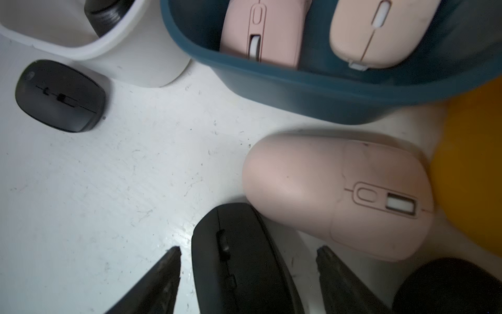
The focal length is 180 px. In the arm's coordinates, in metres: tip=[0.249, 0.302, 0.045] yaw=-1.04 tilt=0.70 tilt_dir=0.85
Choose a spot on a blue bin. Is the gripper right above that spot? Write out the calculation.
Blue bin: pixel (455, 60)
Where the gripper would land: (255, 248)
Offset right in the image ≈ 0.098 m
Offset up in the image ≈ 0.088 m
Image right, in the arm's axes = (cos(yaw), sin(yaw)) = (cos(-1.04), sin(-1.04)) = (0.506, -0.862)
Image up, in the arm's axes = (-sin(yaw), cos(yaw)) = (0.862, 0.506)
Move = offset right × image right + offset up × image up = 0.098 × (0.506, -0.862) + 0.088 × (0.862, 0.506) = (0.125, -0.040) m
Target = tip + move = (0.249, 0.302) + (0.125, -0.040) = (0.374, 0.262) m
Length of the move = √(0.125² + (-0.040)²) = 0.131 m
Lined up (within 0.02 m)? 0.131 ≥ 0.02, so no
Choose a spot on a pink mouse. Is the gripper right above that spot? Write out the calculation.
Pink mouse: pixel (349, 191)
Where the gripper would land: (255, 248)
Offset right in the image ≈ 0.051 m
Offset up in the image ≈ 0.033 m
Image right, in the arm's axes = (cos(yaw), sin(yaw)) = (cos(-1.04), sin(-1.04)) = (0.506, -0.862)
Image up, in the arm's axes = (-sin(yaw), cos(yaw)) = (0.862, 0.506)
Move = offset right × image right + offset up × image up = 0.051 × (0.506, -0.862) + 0.033 × (0.862, 0.506) = (0.054, -0.027) m
Target = tip + move = (0.249, 0.302) + (0.054, -0.027) = (0.303, 0.275) m
Length of the move = √(0.054² + (-0.027)²) = 0.060 m
Lined up (within 0.02 m)? 0.060 ≥ 0.02, so no
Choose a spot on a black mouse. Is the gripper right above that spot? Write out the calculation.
Black mouse: pixel (60, 97)
Where the gripper would land: (255, 248)
Offset right in the image ≈ -0.187 m
Offset up in the image ≈ 0.111 m
Image right, in the arm's axes = (cos(yaw), sin(yaw)) = (cos(-1.04), sin(-1.04)) = (0.506, -0.862)
Image up, in the arm's axes = (-sin(yaw), cos(yaw)) = (0.862, 0.506)
Move = offset right × image right + offset up × image up = -0.187 × (0.506, -0.862) + 0.111 × (0.862, 0.506) = (0.001, 0.217) m
Target = tip + move = (0.249, 0.302) + (0.001, 0.217) = (0.250, 0.519) m
Length of the move = √(0.001² + 0.217²) = 0.217 m
Lined up (within 0.02 m)? 0.217 ≥ 0.02, so no
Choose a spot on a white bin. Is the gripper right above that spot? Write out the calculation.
White bin: pixel (136, 55)
Where the gripper would land: (255, 248)
Offset right in the image ≈ -0.076 m
Offset up in the image ≈ 0.115 m
Image right, in the arm's axes = (cos(yaw), sin(yaw)) = (cos(-1.04), sin(-1.04)) = (0.506, -0.862)
Image up, in the arm's axes = (-sin(yaw), cos(yaw)) = (0.862, 0.506)
Move = offset right × image right + offset up × image up = -0.076 × (0.506, -0.862) + 0.115 × (0.862, 0.506) = (0.061, 0.124) m
Target = tip + move = (0.249, 0.302) + (0.061, 0.124) = (0.310, 0.426) m
Length of the move = √(0.061² + 0.124²) = 0.138 m
Lined up (within 0.02 m)? 0.138 ≥ 0.02, so no
